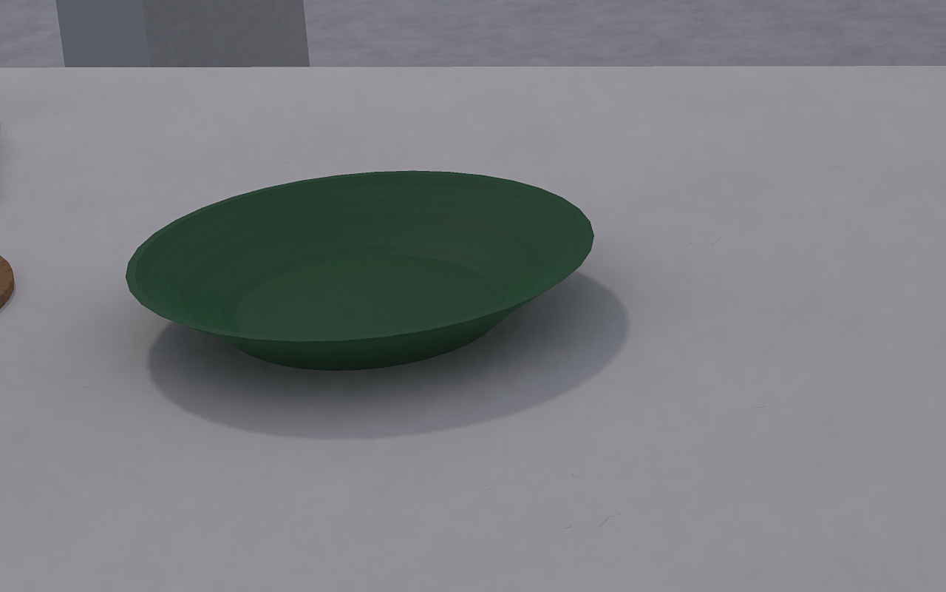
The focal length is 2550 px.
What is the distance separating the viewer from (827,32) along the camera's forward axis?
13.684 ft

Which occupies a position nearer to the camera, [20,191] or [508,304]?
[508,304]

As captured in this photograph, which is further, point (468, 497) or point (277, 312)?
point (277, 312)

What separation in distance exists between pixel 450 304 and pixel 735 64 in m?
3.248

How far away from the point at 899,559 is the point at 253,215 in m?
0.313

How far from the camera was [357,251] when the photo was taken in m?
0.895

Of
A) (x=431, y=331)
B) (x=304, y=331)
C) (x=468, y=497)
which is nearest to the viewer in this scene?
(x=468, y=497)

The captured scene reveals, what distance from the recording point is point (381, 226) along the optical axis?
2.959ft

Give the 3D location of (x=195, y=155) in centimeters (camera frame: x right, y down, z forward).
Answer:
(-11.2, -5.7, 102.6)

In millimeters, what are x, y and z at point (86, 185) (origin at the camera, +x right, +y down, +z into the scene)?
(-152, -43, 1000)

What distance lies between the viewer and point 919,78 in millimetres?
1049

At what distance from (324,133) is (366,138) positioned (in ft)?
0.066

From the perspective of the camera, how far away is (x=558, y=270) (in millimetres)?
826

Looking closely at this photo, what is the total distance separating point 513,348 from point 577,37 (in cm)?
346.3

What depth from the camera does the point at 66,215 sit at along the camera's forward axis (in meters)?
0.969

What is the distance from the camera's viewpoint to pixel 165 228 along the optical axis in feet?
2.881

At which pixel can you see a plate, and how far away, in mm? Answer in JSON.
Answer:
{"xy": [361, 266], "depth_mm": 885}

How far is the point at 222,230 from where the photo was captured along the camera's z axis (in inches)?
34.99
